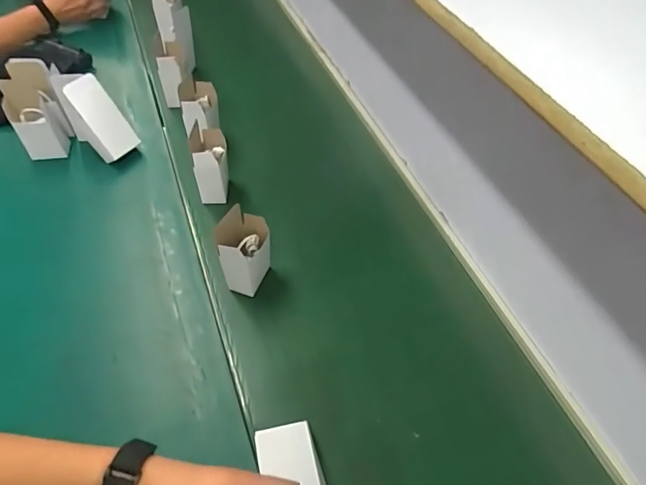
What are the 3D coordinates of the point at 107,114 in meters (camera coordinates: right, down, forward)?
(-0.393, -0.234, 0.830)

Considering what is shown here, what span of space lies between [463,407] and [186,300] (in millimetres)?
417

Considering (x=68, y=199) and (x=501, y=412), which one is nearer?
(x=501, y=412)

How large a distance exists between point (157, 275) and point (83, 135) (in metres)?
0.35

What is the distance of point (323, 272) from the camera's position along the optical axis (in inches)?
30.53

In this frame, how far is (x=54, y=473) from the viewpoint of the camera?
13.76 inches

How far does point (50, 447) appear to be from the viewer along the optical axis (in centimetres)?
35.9

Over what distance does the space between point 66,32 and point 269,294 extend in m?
0.94

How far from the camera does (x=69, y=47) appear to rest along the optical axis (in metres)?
1.07

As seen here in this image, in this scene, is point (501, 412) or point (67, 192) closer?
point (501, 412)

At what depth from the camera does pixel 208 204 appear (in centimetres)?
81.3

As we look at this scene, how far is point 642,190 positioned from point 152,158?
2.839 ft

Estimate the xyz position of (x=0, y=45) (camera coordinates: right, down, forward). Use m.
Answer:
(-0.751, -0.459, 1.059)

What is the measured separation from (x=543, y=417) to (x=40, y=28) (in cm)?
135.4

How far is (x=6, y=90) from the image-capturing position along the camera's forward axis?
814mm

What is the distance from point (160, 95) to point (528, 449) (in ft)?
3.02

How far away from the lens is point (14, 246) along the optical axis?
914 millimetres

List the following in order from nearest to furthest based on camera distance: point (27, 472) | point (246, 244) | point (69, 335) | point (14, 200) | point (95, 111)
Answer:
point (27, 472) → point (246, 244) → point (69, 335) → point (95, 111) → point (14, 200)

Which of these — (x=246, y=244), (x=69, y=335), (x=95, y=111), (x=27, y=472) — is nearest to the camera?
(x=27, y=472)

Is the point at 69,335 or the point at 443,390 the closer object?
the point at 443,390

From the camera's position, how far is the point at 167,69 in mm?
923

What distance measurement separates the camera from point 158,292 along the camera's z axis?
2.310 ft

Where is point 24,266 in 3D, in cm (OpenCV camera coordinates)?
(-58.6, 4.8, 89.3)
